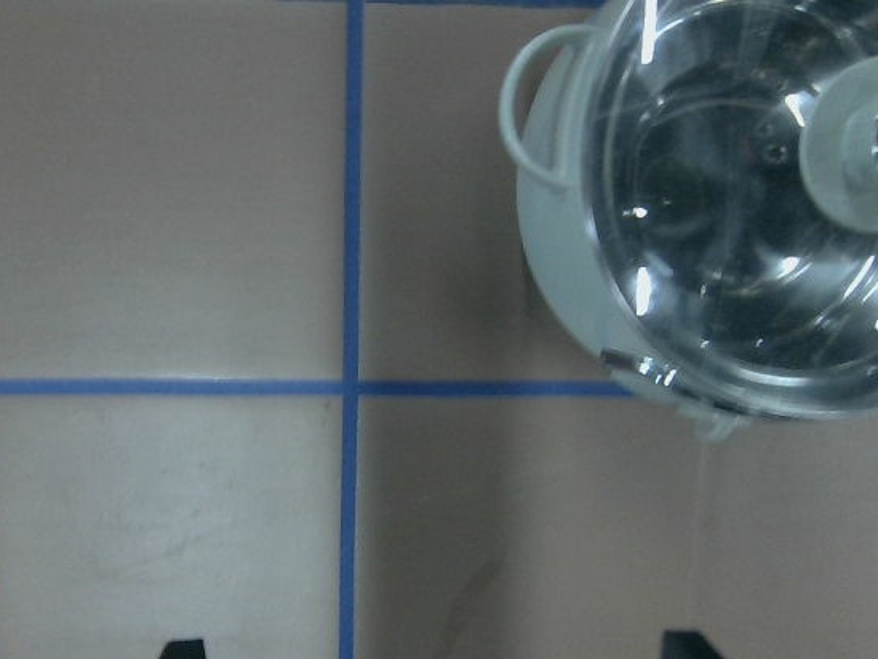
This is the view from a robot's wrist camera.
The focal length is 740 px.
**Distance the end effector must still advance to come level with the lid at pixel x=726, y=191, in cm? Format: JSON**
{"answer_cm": 24.7}

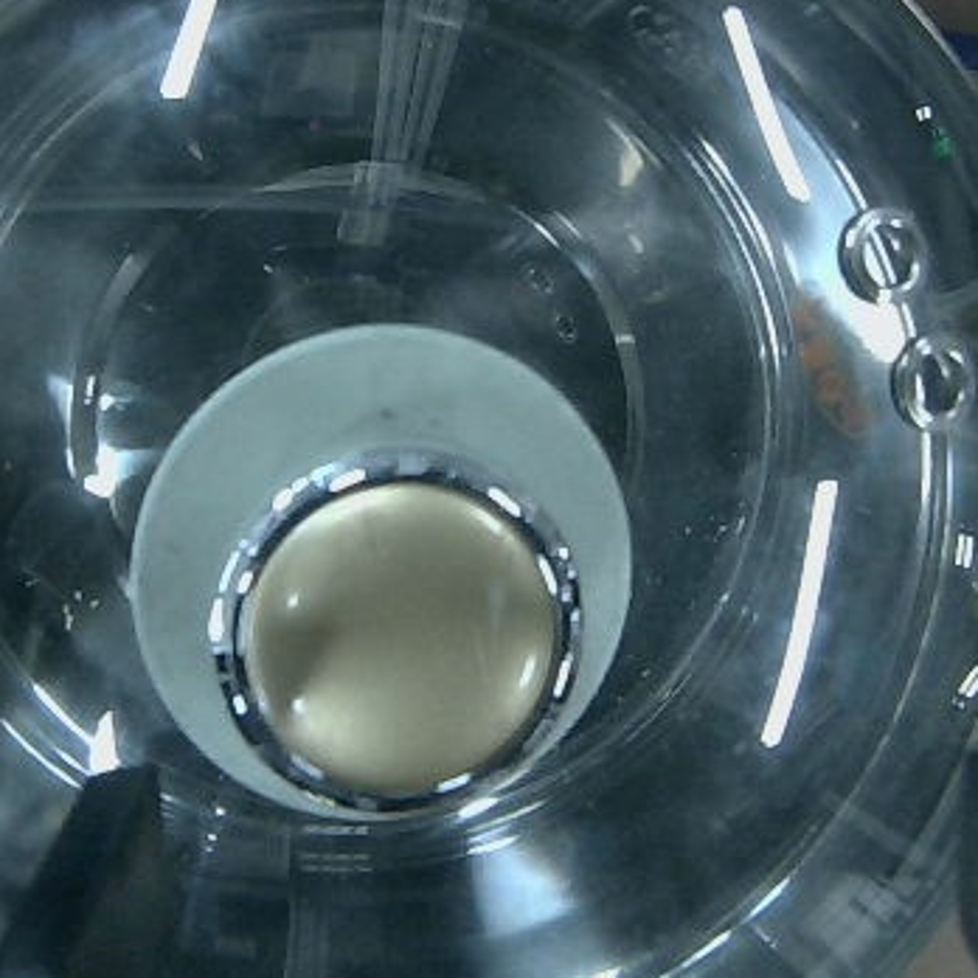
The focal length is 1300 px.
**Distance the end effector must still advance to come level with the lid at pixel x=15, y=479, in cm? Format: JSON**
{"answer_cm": 11.4}

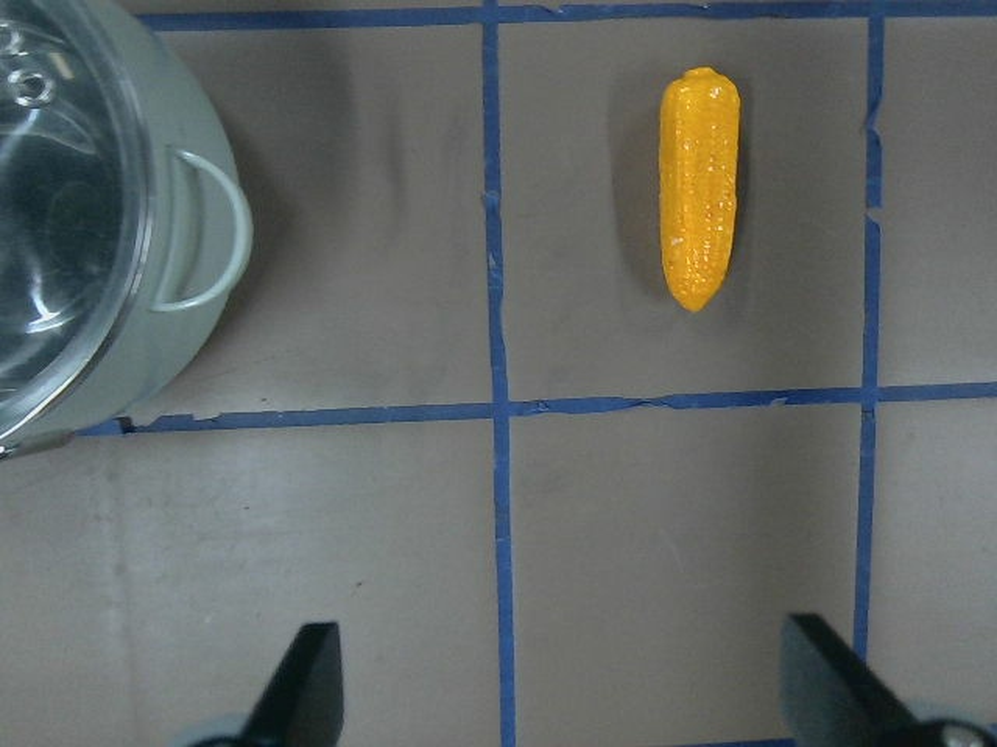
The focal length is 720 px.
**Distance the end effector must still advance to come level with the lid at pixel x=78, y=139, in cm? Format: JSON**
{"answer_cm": 24.5}

